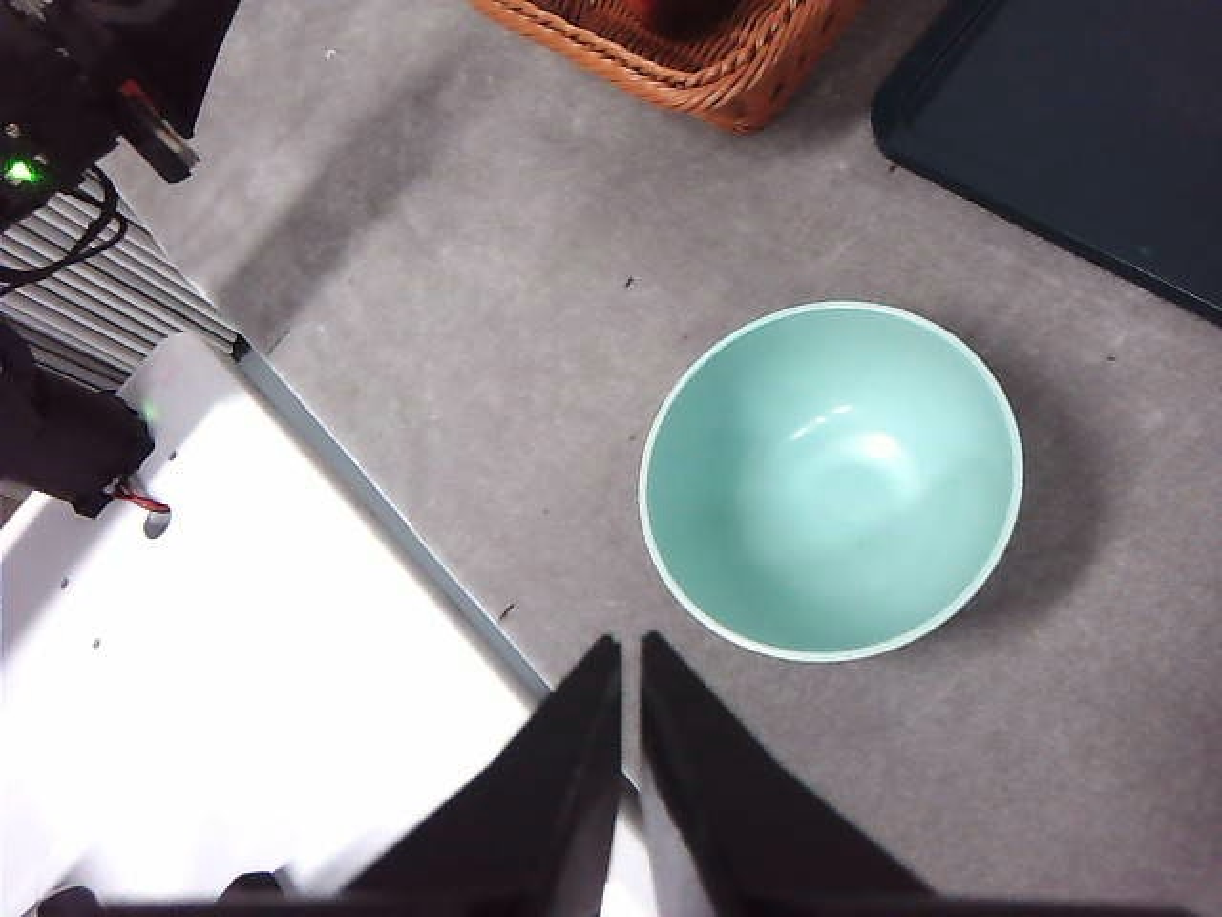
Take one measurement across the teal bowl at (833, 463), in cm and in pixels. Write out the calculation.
Real size ≈ 11.6 cm
Opposite edges: (640, 481), (1020, 481)
Size in pixels = 1020 - 640 = 380 px
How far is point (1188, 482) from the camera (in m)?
0.28
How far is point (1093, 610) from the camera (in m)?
0.28
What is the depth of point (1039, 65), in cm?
34.3
